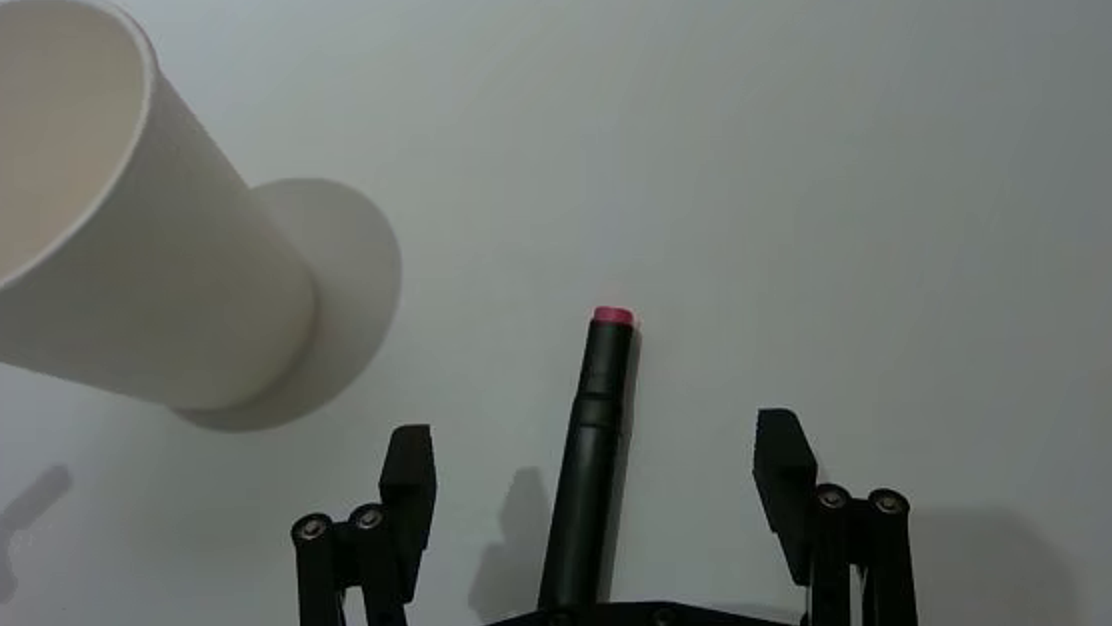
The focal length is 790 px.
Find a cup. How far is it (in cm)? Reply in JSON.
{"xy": [115, 261], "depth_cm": 16.9}
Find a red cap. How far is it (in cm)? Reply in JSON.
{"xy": [609, 315], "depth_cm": 24.5}
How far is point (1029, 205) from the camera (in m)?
0.258
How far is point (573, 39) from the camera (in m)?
0.321
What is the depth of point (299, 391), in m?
0.265
